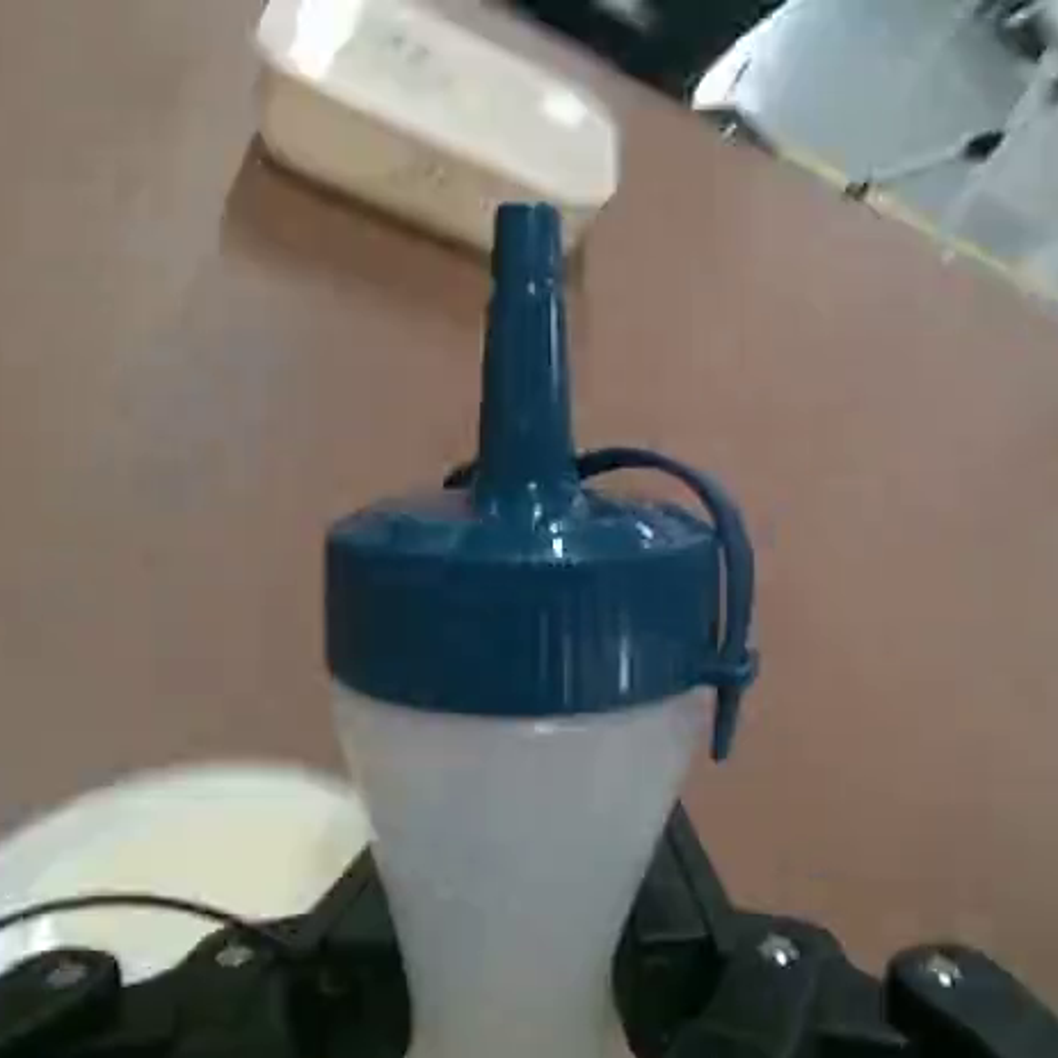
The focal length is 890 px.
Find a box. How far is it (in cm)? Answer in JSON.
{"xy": [435, 119], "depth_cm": 45.3}
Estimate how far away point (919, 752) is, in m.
0.454
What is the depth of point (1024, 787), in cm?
47.8
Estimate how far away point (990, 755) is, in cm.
47.9
